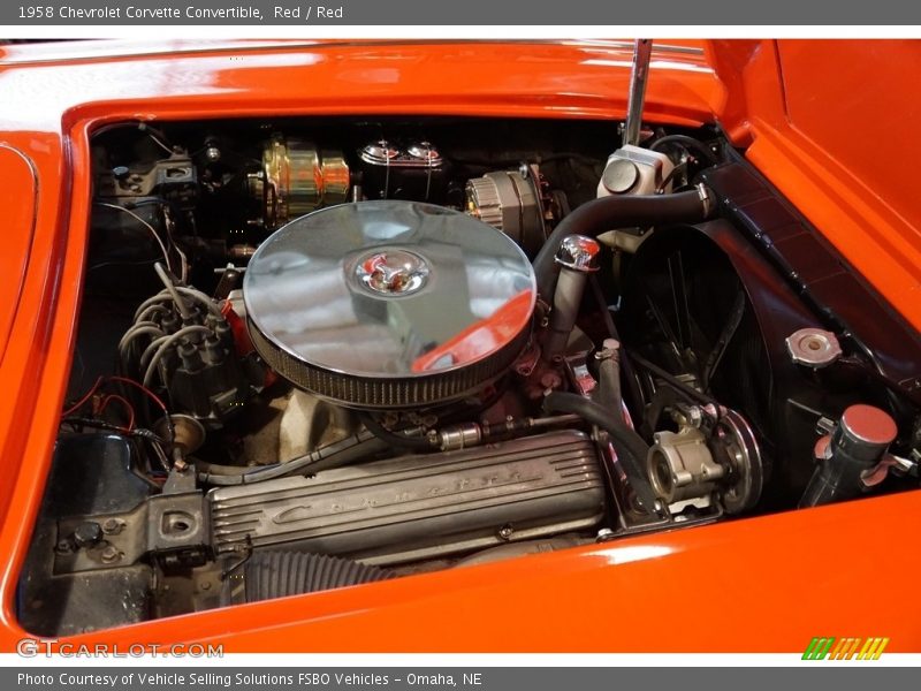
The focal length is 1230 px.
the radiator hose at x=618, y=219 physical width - 1.6 in
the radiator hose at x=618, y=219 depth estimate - 64.9 in
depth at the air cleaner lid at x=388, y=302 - 57.8 in
